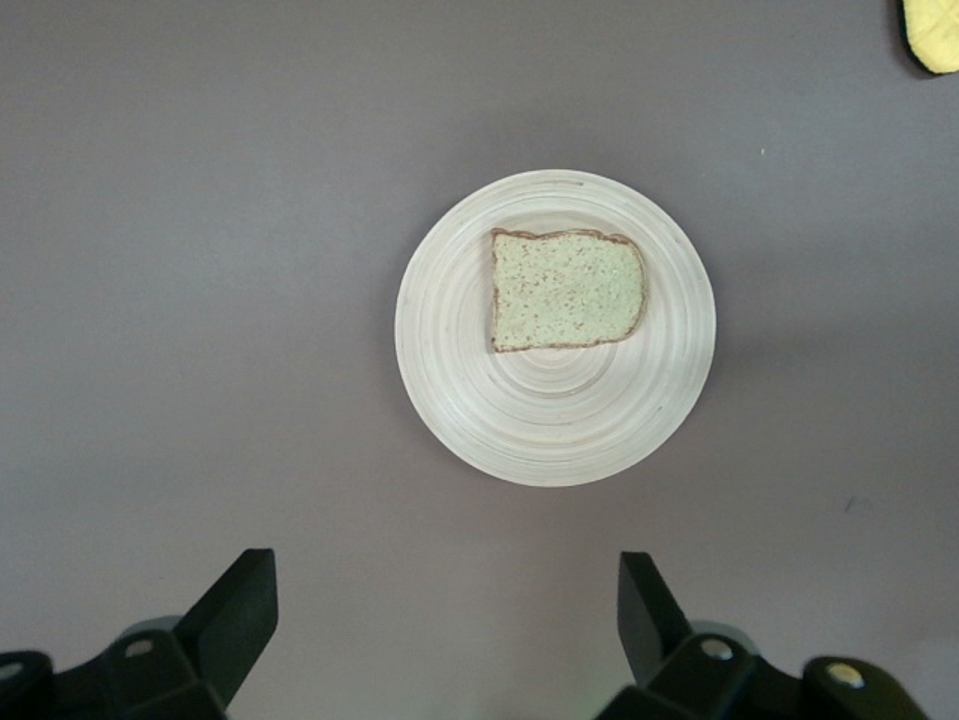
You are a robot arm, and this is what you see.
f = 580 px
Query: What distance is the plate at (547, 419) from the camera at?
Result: 0.590 meters
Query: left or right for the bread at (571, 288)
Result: Right
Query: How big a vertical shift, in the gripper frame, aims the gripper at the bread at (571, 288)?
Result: 0.101 meters up
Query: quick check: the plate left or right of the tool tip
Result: Right
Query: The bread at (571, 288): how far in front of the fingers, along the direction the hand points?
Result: 0.395 meters
